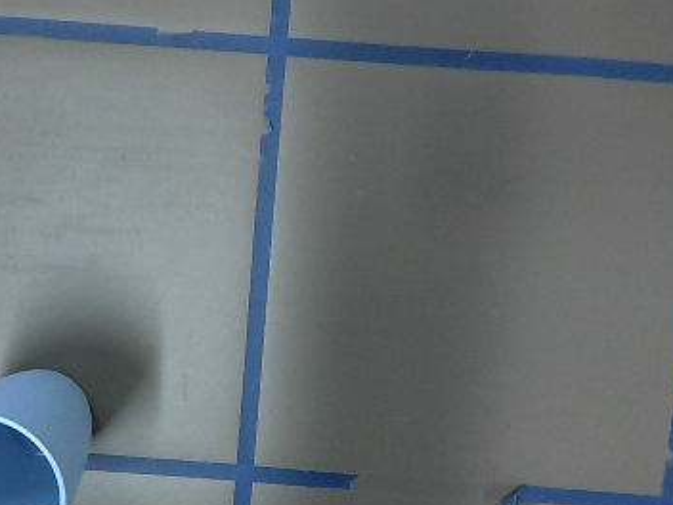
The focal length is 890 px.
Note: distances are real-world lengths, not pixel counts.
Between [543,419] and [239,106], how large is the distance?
253mm

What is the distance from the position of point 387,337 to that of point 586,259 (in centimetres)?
12.1

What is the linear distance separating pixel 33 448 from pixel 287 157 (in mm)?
222

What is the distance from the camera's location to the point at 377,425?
0.530 m

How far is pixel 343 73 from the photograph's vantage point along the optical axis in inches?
19.35

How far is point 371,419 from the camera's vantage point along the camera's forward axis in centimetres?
53.0

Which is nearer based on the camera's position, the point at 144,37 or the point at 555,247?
the point at 144,37

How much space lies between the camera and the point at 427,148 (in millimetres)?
501

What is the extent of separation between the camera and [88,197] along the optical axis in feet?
1.639

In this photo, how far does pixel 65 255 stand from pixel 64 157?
0.186ft

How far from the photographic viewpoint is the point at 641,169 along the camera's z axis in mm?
507

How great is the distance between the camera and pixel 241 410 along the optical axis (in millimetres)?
526

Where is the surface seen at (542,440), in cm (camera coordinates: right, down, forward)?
(12.0, 11.0, 53.5)

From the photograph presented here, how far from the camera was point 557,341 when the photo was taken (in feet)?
1.719

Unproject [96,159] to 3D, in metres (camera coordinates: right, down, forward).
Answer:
(-0.137, -0.053, 0.496)

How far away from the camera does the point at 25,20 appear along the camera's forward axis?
479 mm

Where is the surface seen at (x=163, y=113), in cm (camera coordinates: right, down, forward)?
(-9.8, -7.8, 49.2)

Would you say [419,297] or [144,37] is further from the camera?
[419,297]

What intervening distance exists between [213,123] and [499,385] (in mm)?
225

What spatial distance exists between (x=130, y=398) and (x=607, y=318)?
28.0 centimetres

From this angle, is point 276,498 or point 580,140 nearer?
point 580,140
